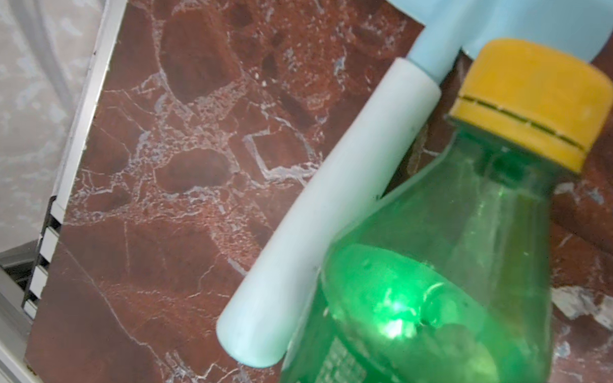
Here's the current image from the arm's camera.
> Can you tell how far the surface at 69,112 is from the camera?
About 10.4 inches.
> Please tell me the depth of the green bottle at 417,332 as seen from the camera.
About 2.5 inches.
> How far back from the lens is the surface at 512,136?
About 2.5 inches.
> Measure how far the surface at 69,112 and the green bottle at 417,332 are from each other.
About 10.8 inches.
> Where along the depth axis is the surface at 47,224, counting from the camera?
About 9.7 inches.
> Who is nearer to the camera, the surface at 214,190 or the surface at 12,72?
The surface at 214,190.
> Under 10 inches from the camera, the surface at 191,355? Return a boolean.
True
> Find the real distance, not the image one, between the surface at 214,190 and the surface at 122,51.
About 2.7 inches.
